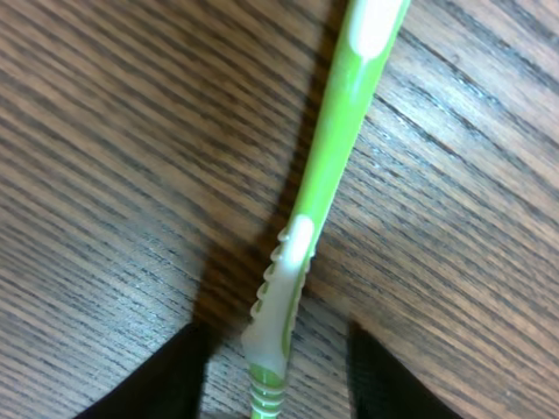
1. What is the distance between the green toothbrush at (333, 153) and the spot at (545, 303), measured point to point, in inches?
about 2.7 inches
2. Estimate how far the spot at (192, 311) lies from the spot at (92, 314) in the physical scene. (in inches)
about 1.0 inches
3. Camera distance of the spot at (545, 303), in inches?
about 3.6 inches
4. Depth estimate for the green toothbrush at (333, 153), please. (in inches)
about 2.8 inches
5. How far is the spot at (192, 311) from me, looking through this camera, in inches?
about 3.6 inches
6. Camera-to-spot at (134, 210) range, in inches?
about 3.4 inches
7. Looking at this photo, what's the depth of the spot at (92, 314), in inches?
about 3.7 inches
